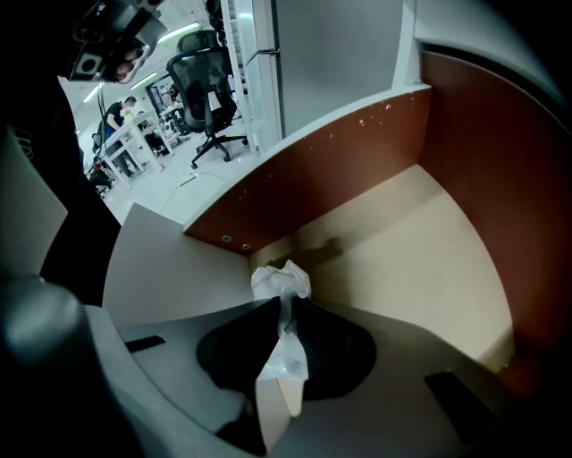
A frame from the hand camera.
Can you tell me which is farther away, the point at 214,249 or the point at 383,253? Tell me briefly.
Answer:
Farther: the point at 214,249
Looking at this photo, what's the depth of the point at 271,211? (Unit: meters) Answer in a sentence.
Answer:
The point at 271,211 sits about 0.140 m away.
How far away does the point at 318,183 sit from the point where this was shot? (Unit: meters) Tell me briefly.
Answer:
Around 0.129 m.
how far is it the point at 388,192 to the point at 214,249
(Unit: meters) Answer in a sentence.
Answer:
I'd say 0.231 m.
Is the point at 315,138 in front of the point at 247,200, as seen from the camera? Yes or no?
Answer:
yes
